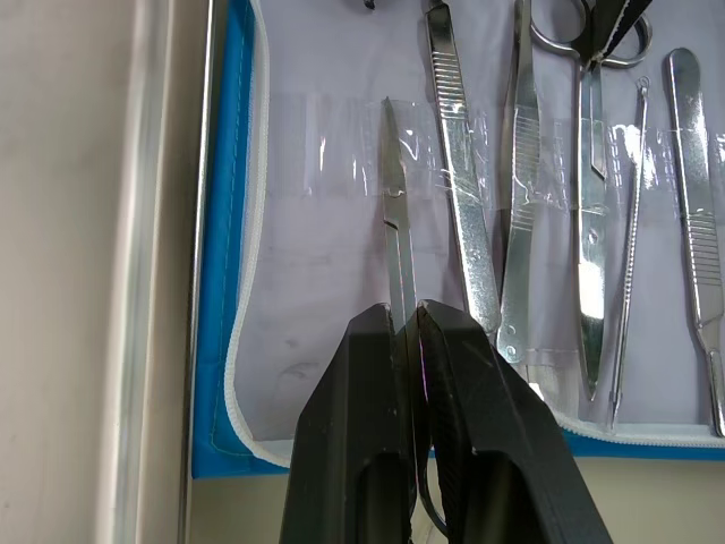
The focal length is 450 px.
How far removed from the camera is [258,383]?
4.72 inches

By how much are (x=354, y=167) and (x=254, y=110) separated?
33 mm

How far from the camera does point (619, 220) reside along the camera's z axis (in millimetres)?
144

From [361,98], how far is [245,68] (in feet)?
0.116

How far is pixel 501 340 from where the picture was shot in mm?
127

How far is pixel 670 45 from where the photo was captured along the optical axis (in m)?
0.154

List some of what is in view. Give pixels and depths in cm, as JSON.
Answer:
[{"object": "thin scalpel-type instrument", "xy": [398, 238], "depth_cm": 12.8}]

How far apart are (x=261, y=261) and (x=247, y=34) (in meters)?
0.067

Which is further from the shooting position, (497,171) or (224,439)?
(497,171)

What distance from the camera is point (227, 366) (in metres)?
0.111

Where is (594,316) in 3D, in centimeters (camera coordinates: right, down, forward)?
(7.0, 1.4, 13.4)

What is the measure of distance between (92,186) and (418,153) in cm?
10.2

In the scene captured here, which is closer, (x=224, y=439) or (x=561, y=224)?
(x=224, y=439)

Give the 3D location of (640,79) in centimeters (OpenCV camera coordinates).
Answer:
(9.6, -6.6, 15.2)

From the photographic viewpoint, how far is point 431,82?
0.139 meters

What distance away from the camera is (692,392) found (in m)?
0.140

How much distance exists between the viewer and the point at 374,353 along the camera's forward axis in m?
0.075
